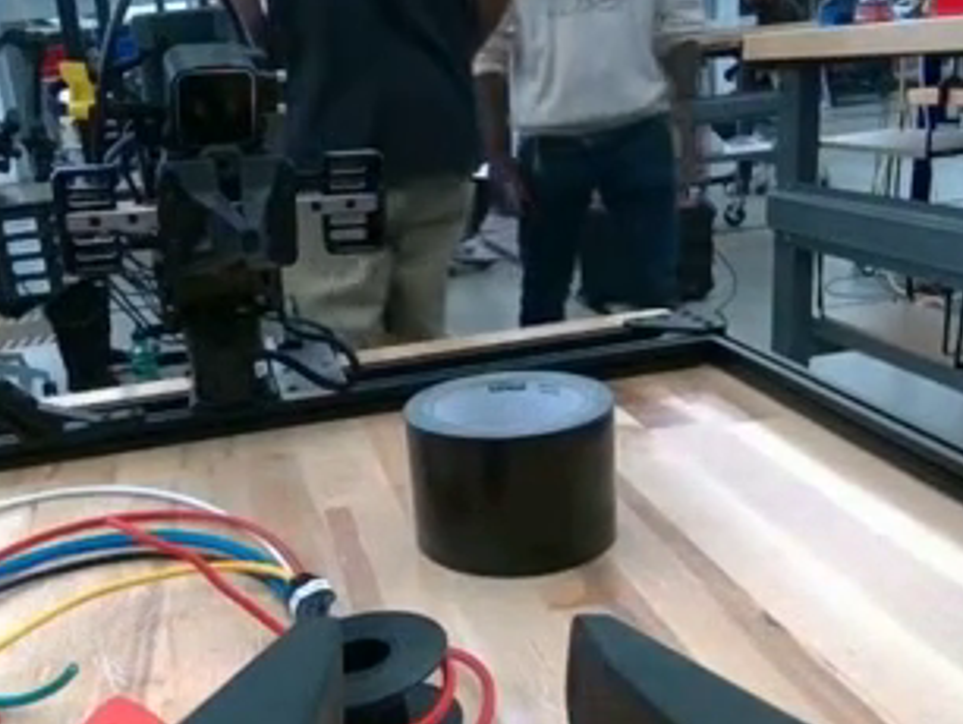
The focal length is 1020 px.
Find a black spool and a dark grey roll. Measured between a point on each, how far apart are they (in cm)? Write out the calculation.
Black spool: at (398, 643), depth: about 38.2 cm
Dark grey roll: at (508, 432), depth: about 47.5 cm
Gap in the image plane: about 10.1 cm
Depth gap = 47.5 - 38.2 = 9.3 cm
Distance = sqrt(gap in the image plane^2 + depth gap^2) = sqrt(10.1^2 + 9.3^2) = 13.7 cm
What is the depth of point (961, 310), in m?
1.767
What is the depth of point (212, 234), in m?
0.531
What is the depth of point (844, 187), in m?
2.061
